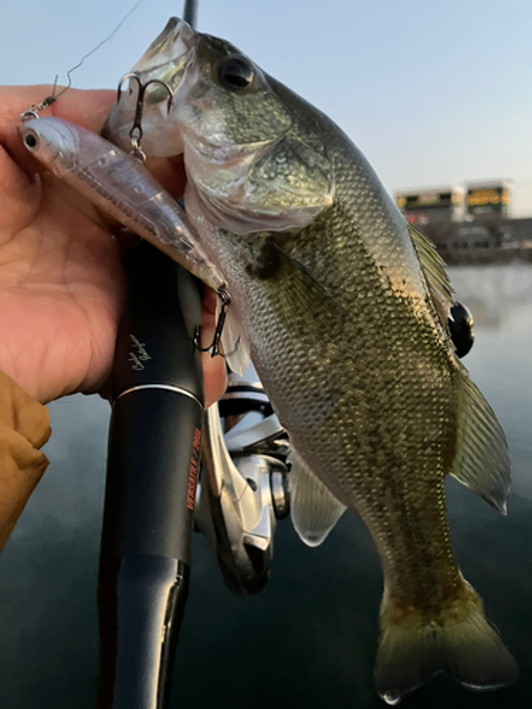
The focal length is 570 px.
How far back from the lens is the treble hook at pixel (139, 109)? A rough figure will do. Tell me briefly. In this image, the depth of the treble hook at pixel (139, 109) is roughly 7 inches.
